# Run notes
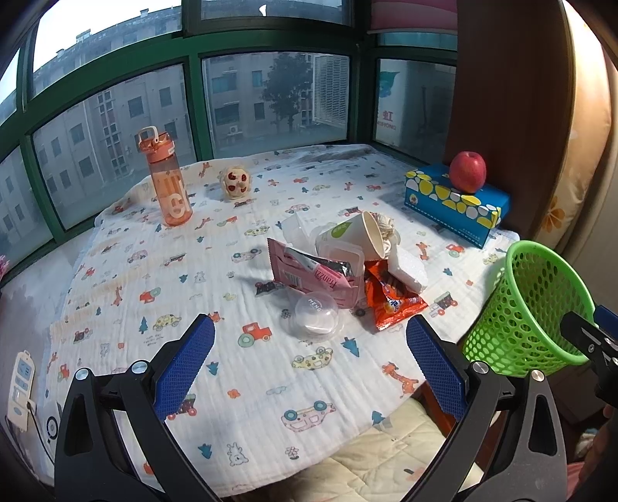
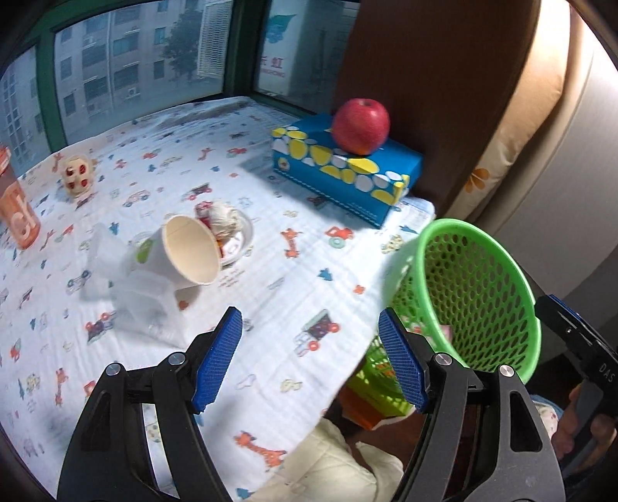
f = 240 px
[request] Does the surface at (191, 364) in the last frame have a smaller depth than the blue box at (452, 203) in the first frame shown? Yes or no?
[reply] Yes
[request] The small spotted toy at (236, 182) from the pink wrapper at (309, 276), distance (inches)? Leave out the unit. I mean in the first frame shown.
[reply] 14.0
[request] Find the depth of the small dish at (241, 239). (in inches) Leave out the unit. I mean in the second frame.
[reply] 11.9
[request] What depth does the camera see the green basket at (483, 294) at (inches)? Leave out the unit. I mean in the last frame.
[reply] 14.0
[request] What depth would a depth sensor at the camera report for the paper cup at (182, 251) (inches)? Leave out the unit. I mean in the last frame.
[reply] 7.5
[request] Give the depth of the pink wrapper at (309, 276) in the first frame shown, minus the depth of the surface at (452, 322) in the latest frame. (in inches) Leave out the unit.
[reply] -5.1
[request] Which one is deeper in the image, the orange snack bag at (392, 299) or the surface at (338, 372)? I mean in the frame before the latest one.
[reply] orange snack bag at (392, 299)
